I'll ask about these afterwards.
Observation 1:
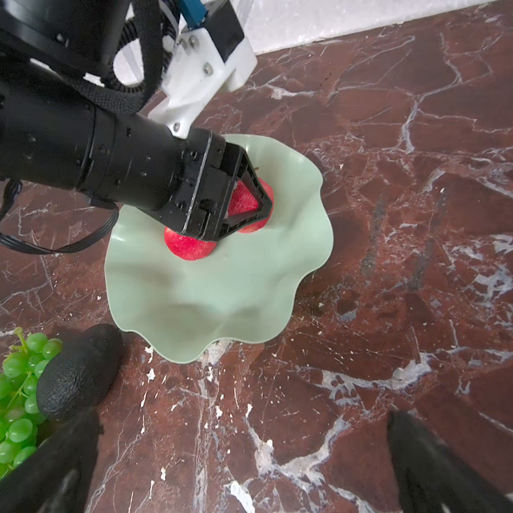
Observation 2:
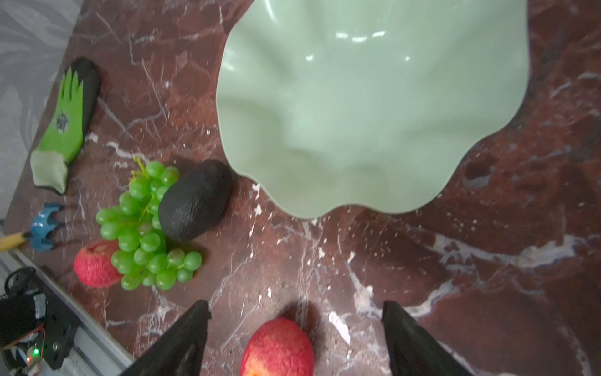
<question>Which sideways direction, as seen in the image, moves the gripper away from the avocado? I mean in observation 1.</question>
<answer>Right.</answer>
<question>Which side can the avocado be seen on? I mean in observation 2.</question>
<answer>Left.</answer>
